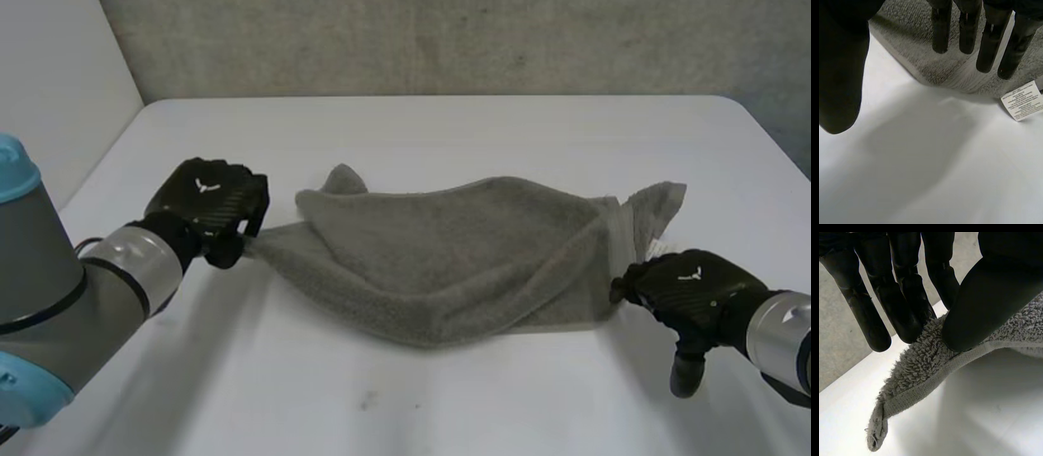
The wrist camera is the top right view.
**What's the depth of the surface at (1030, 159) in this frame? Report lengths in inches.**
About 9.5in.

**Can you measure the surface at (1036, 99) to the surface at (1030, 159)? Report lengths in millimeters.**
About 85mm.

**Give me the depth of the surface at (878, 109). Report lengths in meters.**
About 0.238m.

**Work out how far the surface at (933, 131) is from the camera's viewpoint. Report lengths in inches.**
About 9.2in.

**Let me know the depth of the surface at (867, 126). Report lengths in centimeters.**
About 22.6cm.

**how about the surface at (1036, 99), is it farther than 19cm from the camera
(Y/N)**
Y.

